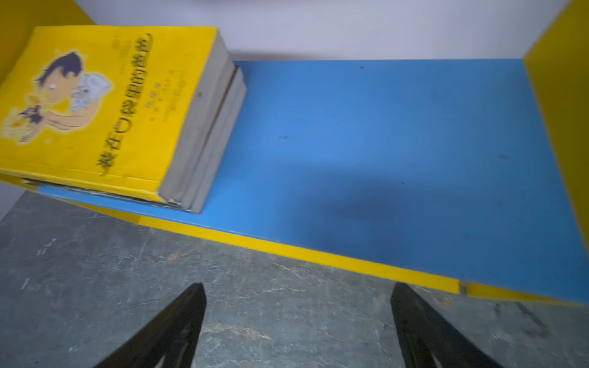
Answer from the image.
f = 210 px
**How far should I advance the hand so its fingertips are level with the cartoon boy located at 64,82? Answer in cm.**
15.2 centimetres.

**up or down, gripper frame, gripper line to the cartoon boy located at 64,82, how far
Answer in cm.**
Up: 7.5 centimetres.

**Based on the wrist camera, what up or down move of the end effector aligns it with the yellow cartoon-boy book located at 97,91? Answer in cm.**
Up: 6.9 centimetres.

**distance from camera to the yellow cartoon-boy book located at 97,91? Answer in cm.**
18.4 centimetres.

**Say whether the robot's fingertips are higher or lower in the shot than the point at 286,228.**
Lower.

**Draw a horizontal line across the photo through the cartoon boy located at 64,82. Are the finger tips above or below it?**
Below.

